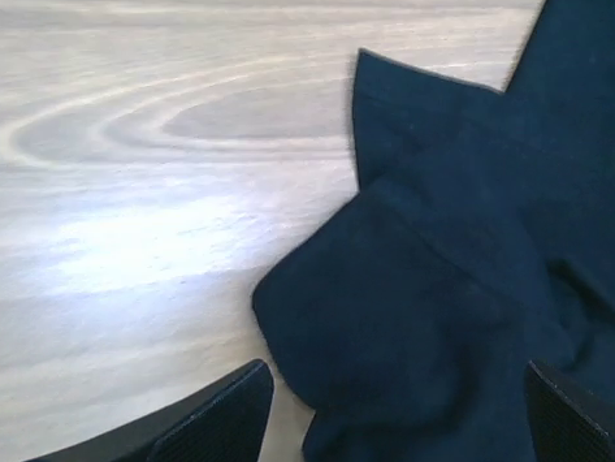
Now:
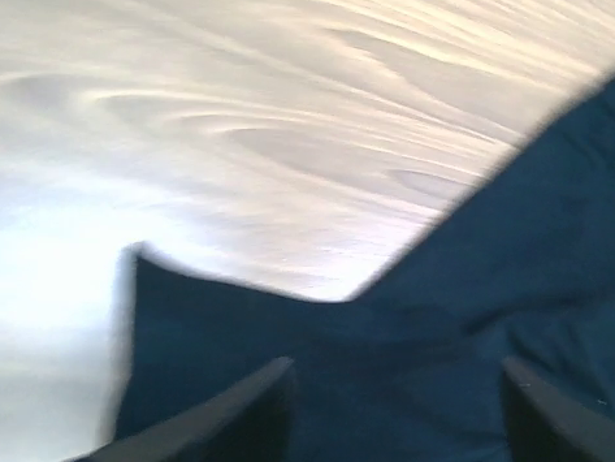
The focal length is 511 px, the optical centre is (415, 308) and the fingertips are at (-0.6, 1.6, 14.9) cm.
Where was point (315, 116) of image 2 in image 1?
[261, 63]
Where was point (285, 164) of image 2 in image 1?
[256, 136]
